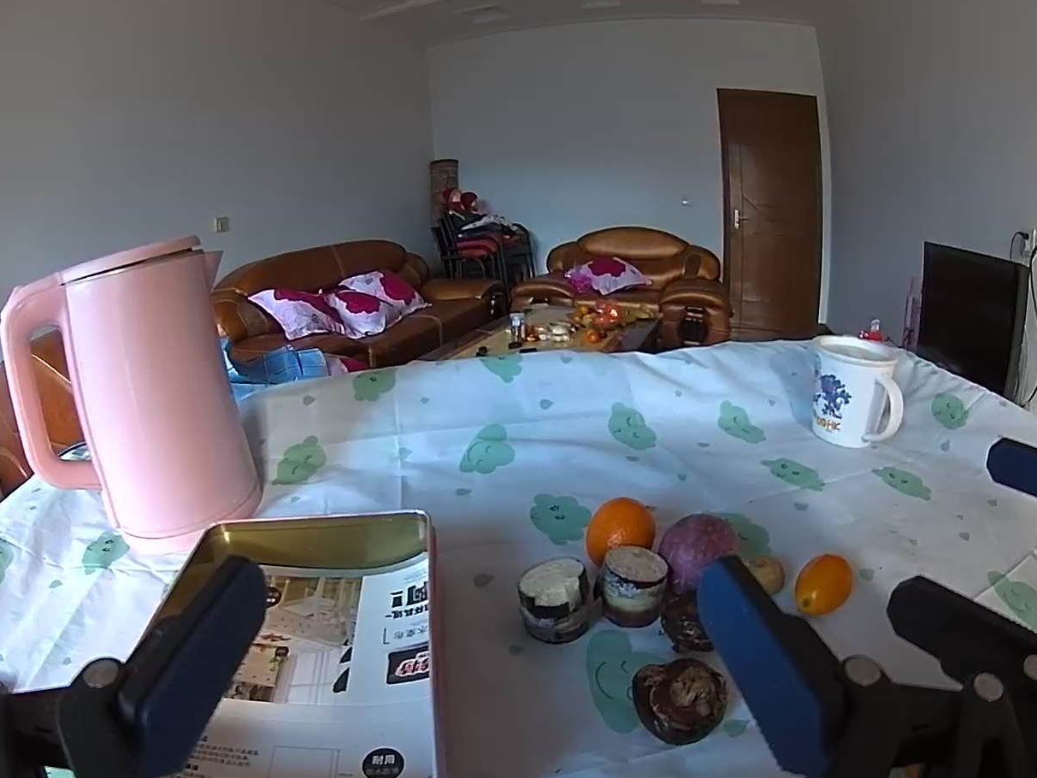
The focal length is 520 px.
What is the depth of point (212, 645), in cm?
8.1
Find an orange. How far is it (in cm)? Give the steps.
Position in the image: (621, 522)
Endpoints: (585, 538), (652, 516)
Apparent size = sqrt((652 - 585)**2 + (538 - 516)**2) = 71 px
True size ~ 4.3 cm
Depth = focal length * true size / apparent size = 520 * 4.3 / 71 = 31.5 cm
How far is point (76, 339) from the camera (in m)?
0.290
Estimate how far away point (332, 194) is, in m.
3.381
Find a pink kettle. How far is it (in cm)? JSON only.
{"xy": [169, 465], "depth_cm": 33.6}
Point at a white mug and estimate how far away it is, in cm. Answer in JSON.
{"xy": [853, 372], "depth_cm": 40.4}
